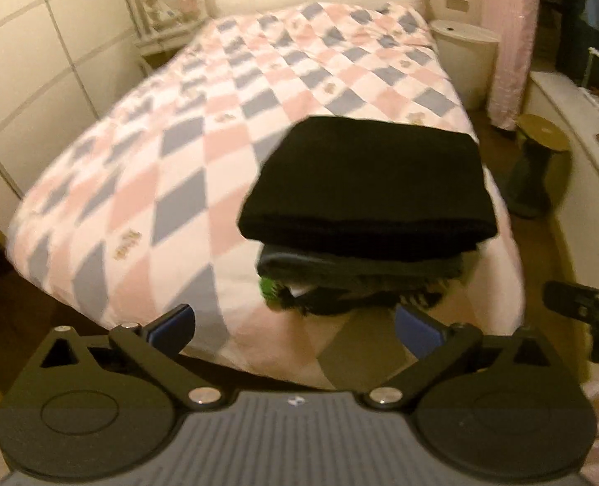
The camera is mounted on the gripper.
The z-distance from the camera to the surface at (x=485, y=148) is 144.9cm.
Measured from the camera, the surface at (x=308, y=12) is 131.3cm away.
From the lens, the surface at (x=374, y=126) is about 39.8cm away.
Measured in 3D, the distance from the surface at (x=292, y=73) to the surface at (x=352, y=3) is 106.8cm.
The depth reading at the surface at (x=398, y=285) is 35.7cm.
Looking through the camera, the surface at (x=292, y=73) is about 103.7cm away.
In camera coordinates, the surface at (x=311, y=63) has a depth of 108.3cm.
